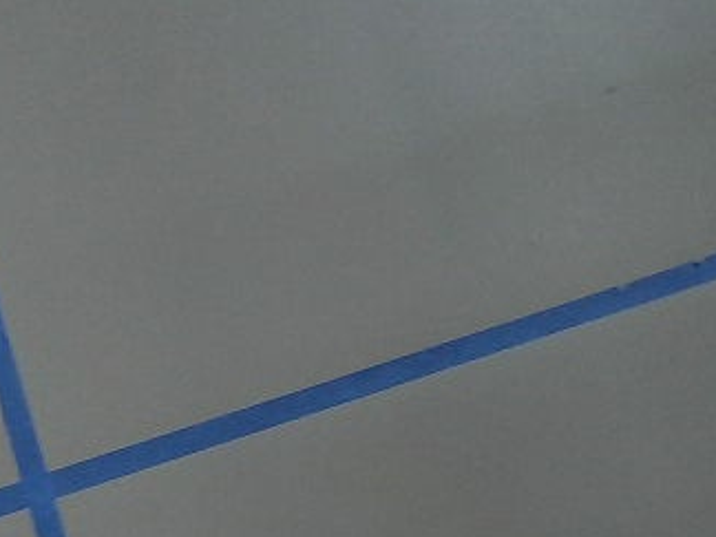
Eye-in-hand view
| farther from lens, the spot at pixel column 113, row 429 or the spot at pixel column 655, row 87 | the spot at pixel column 655, row 87 |
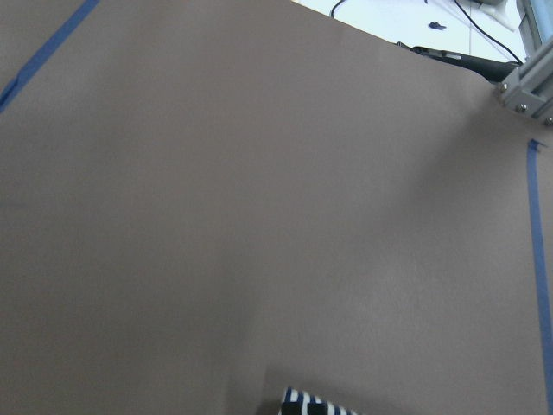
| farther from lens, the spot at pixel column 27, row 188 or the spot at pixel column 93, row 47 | the spot at pixel column 93, row 47 |
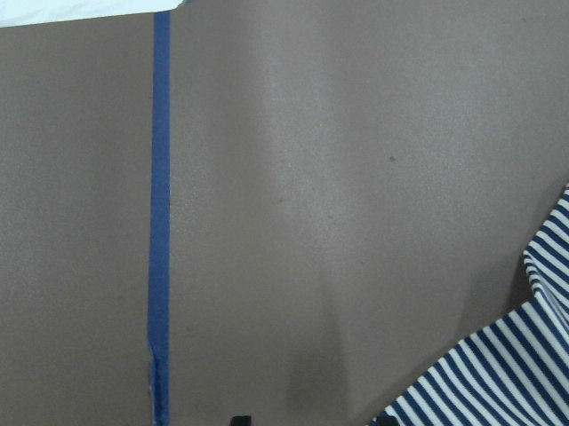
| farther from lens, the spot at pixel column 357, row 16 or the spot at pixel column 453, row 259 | the spot at pixel column 357, row 16 |
